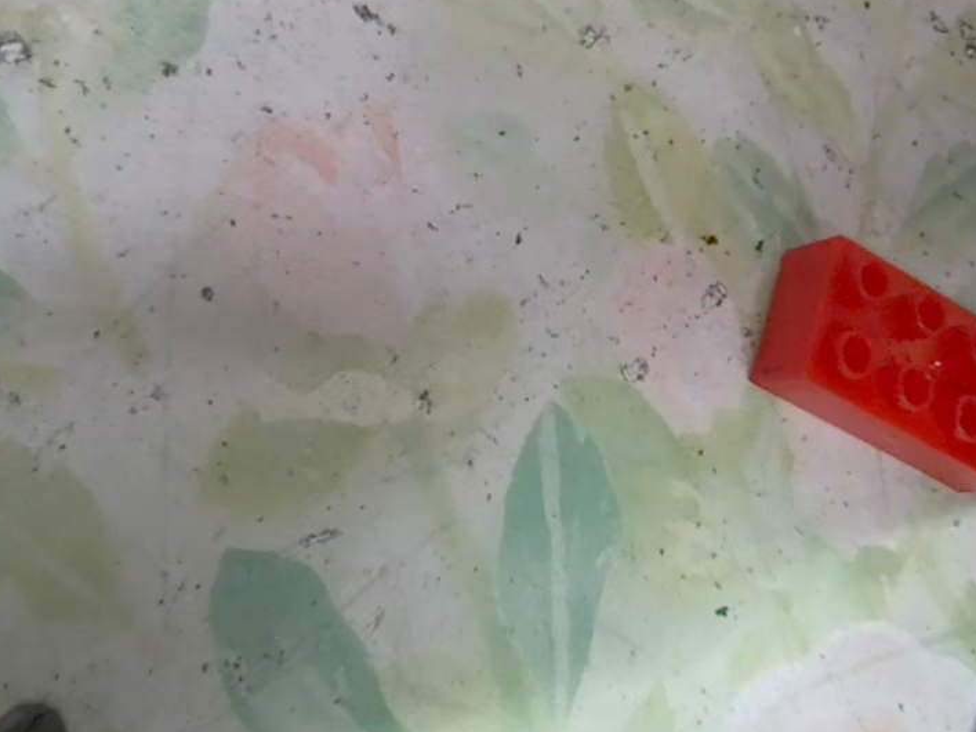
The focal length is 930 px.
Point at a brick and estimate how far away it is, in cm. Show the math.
Location: (880, 355)
Edges: (870, 442), (946, 298)
Apparent size = √((946 − 870)² + (442 − 298)²) = 163 px
Physical size ≈ 3.4 cm
Depth = focal length × physical size / apparent size = 930 × 3.4 / 163 = 19.4 cm
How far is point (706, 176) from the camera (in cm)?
21.3
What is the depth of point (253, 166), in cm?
17.7
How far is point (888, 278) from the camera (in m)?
0.20
